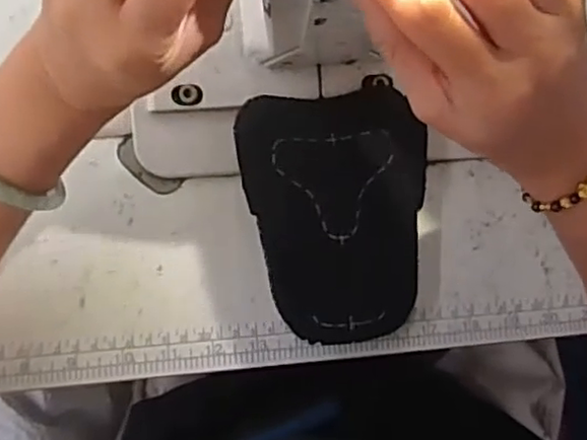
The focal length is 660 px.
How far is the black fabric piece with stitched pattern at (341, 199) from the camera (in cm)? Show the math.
Edges: (329, 97), (329, 345)
Real span ≈ 14.7 cm
Span in pixels = 345 − 97 = 248 px
Depth = focal length × real span ÷ span in pixels = 660 × 14.7 ÷ 248 = 39.1 cm
